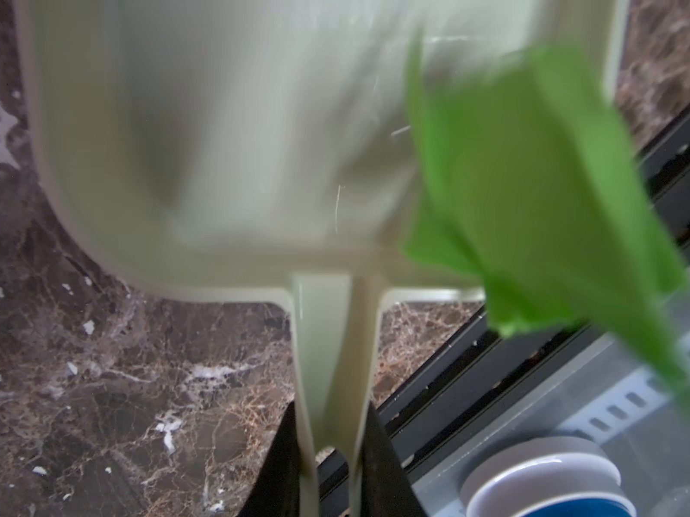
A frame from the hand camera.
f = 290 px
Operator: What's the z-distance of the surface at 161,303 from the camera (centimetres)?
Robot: 11.8 centimetres
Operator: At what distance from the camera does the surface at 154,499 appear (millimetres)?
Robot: 176 millimetres
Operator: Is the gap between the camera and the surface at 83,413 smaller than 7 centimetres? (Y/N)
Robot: N
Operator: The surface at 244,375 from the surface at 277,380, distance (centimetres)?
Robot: 1.6 centimetres
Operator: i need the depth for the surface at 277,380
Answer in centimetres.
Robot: 14.1 centimetres
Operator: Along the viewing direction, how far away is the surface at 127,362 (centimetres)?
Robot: 12.9 centimetres
